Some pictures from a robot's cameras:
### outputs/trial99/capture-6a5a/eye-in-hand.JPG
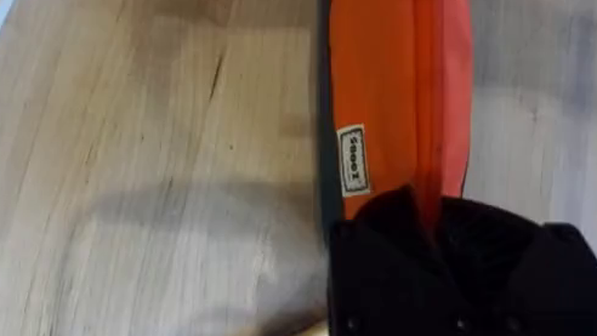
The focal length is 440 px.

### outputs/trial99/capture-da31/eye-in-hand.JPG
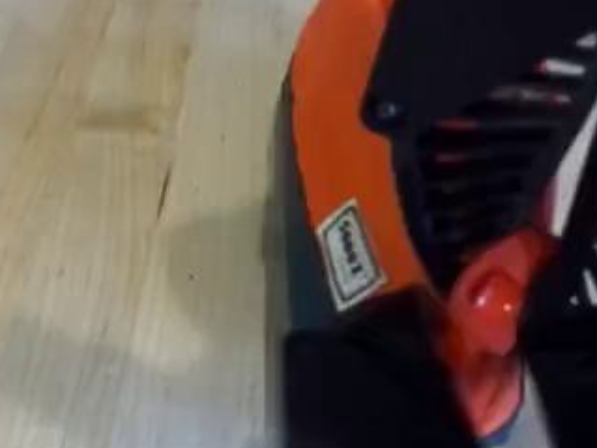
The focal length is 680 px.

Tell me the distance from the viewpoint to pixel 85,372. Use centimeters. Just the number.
25.4
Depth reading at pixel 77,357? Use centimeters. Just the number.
25.7
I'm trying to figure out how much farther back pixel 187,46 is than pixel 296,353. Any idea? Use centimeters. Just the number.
20.4
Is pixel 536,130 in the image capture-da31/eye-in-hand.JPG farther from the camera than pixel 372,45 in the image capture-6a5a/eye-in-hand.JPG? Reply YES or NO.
NO
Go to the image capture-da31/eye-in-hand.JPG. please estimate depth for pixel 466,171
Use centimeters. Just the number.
15.6
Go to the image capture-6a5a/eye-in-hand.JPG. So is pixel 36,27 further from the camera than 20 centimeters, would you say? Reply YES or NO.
YES
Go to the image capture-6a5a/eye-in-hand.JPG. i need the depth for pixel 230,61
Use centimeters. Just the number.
28.4
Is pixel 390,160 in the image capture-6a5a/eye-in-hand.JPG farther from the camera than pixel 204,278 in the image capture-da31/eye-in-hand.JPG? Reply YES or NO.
NO
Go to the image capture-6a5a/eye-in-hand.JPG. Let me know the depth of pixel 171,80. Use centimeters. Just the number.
27.8
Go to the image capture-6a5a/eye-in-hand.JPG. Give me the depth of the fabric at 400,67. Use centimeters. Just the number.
20.7
